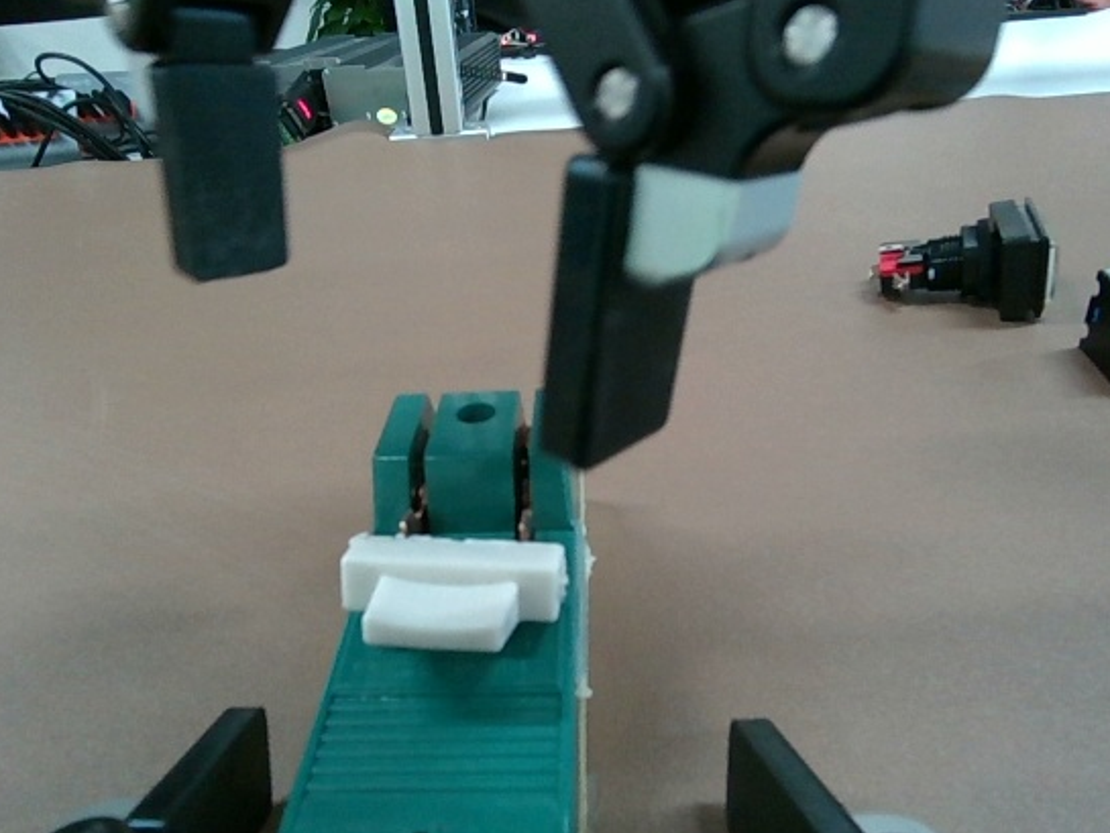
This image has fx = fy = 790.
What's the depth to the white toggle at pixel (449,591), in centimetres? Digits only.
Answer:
13.0
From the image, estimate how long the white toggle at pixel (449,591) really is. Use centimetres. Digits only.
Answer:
3.8
